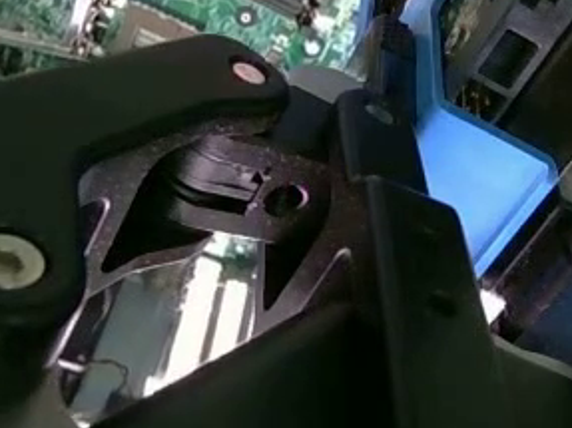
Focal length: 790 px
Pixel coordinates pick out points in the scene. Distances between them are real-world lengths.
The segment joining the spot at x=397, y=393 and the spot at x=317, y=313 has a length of 1.8 centimeters.
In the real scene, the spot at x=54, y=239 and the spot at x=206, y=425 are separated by 2.2 centimeters, point to point.
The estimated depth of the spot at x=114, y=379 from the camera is 41.6 centimeters.
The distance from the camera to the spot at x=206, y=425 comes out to 7.0 centimeters.
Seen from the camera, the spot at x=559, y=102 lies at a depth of 12.9 centimeters.
